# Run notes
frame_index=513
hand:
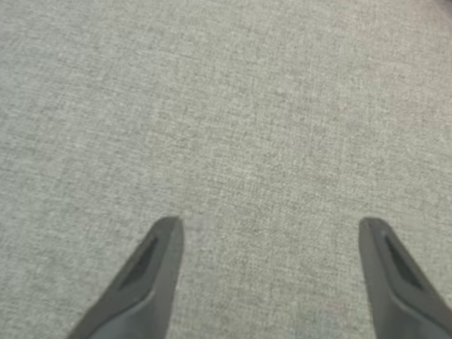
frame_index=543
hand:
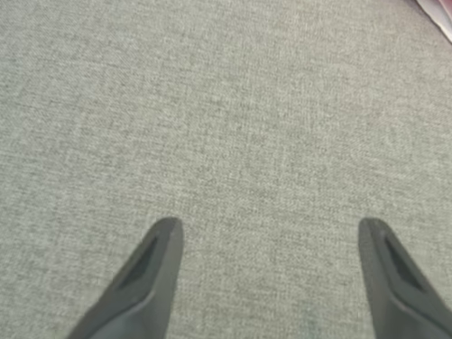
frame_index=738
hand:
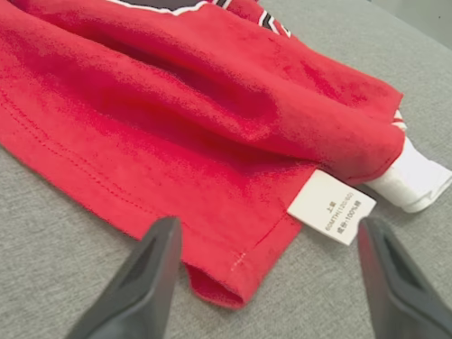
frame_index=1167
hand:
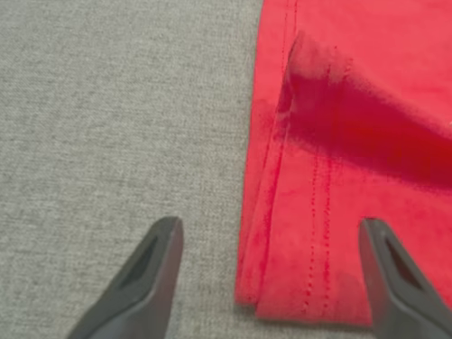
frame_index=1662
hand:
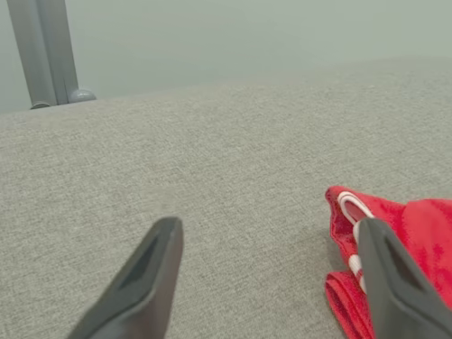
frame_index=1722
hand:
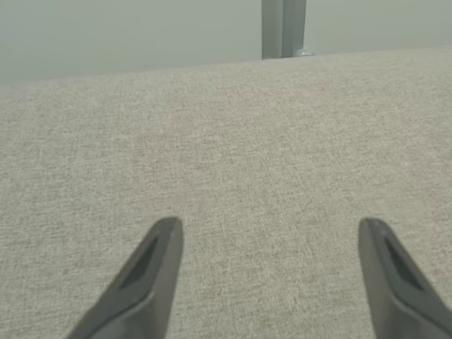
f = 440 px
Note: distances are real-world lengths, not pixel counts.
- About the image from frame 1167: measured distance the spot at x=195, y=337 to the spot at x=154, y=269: 3 cm
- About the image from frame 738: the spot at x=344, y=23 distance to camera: 38 cm
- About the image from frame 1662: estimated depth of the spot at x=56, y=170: 27 cm
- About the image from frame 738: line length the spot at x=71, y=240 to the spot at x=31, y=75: 8 cm
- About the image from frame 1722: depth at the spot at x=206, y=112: 26 cm
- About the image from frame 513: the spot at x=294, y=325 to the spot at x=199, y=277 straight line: 3 cm
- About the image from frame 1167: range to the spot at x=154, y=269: 9 cm
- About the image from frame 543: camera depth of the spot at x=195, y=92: 17 cm
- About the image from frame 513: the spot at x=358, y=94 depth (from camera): 18 cm
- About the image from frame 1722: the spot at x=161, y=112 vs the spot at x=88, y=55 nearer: the spot at x=161, y=112
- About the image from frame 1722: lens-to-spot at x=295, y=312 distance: 15 cm
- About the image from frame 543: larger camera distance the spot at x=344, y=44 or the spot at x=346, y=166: the spot at x=344, y=44
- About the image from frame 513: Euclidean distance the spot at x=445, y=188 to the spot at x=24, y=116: 15 cm
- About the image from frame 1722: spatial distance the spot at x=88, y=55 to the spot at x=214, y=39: 16 cm
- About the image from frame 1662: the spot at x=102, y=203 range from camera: 24 cm
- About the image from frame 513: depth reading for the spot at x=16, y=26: 18 cm
